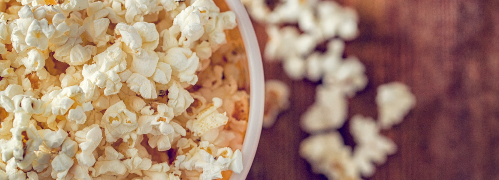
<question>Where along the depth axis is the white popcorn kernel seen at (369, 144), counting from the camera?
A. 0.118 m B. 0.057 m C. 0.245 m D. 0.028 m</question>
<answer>C.</answer>
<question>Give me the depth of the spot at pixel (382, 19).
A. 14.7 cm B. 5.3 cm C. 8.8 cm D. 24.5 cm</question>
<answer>D.</answer>
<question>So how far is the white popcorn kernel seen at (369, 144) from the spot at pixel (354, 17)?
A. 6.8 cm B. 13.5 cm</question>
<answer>A.</answer>
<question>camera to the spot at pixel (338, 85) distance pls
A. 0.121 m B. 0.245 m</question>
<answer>B.</answer>
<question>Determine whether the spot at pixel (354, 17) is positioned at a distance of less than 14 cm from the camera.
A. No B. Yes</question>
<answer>A.</answer>
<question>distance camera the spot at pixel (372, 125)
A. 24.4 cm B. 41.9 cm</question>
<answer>A.</answer>
